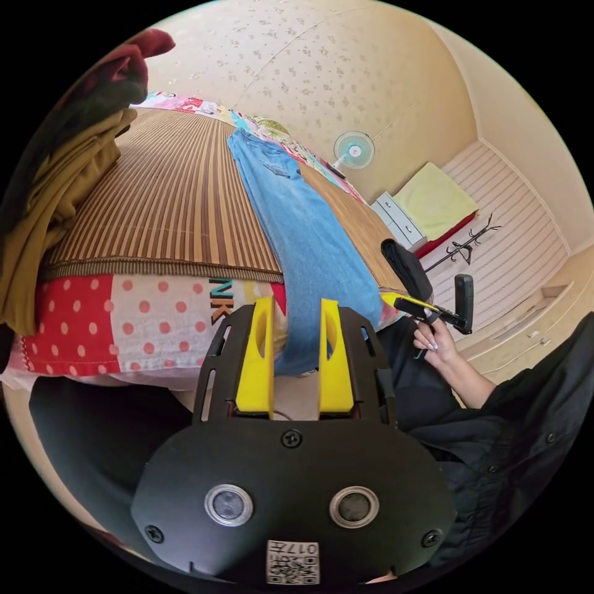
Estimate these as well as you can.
1. Checking: how far is the spot at (437,297) from my camera right now? No need to be exact.
89 in.
2. Work out how much farther the spot at (389,216) lies from the camera than the spot at (312,256) does. No need to be exact.
76 in.
3. What's the z-distance of the spot at (387,286) from the camera? No need to be exact.
22 in.
4. Of the spot at (359,262) and the spot at (367,298), which lies nearer to the camera?
The spot at (367,298).
